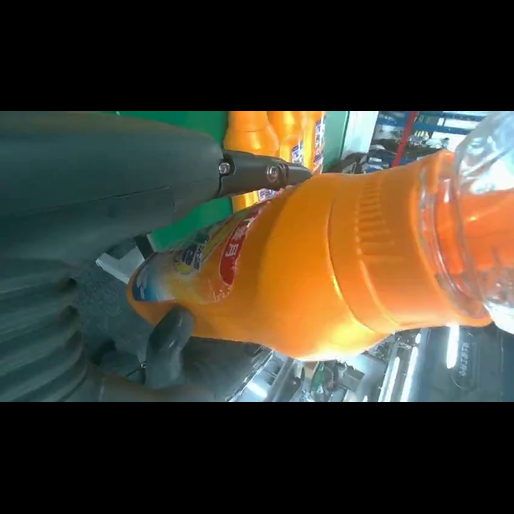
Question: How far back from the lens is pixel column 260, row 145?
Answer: 34.0 cm

